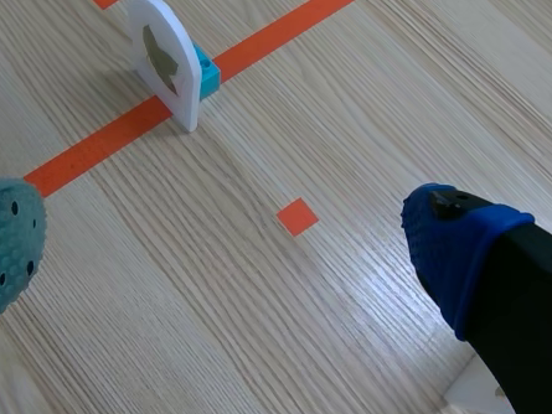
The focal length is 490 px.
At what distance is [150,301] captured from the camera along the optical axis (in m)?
0.283

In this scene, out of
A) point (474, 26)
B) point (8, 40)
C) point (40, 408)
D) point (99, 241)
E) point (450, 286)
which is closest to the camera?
point (450, 286)

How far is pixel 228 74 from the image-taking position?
0.337 m

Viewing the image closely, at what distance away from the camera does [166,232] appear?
29.7 centimetres

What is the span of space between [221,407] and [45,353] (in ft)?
0.334

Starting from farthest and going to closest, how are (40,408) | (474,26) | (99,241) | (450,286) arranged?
(474,26) → (99,241) → (40,408) → (450,286)

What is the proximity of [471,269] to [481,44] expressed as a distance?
333 millimetres

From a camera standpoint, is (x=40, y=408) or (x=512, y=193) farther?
(x=512, y=193)

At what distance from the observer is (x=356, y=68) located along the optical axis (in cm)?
35.0

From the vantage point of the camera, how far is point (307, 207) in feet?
1.023

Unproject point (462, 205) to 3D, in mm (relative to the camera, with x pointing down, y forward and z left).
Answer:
(0, 95, -36)

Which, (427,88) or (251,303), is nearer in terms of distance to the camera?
(251,303)

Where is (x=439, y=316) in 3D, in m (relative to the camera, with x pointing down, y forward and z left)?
(0.067, 0.298, -0.099)

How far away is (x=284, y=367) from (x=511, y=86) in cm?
26.2

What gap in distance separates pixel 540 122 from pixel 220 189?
237 millimetres

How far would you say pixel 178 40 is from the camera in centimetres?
24.8

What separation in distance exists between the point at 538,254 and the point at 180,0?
13.29 inches

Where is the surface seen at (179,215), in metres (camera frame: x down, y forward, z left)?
(0.005, 0.301, 0.060)

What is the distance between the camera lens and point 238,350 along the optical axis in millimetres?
280

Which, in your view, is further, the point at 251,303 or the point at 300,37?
the point at 300,37

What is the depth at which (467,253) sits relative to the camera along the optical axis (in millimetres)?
92

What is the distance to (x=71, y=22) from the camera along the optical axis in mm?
337

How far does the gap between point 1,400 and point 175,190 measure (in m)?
0.149
